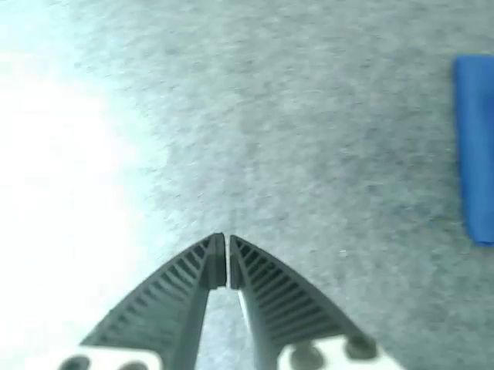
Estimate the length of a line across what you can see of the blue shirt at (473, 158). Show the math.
True size ≈ 14.4 cm
Opposite edges: (473, 55), (473, 241)
Size in the image = 241 - 55 = 186 px
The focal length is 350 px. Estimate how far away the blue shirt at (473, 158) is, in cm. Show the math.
Depth = focal length × true size / size in the image = 350 × 14.4 / 186 = 27.1 cm
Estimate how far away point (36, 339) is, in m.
0.322
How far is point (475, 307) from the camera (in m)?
0.263
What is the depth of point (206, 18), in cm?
32.9
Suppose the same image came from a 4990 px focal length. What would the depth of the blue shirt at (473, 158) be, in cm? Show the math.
Depth = focal length × true size / size in the image = 4990 × 14.4 / 186 = 386.3 cm
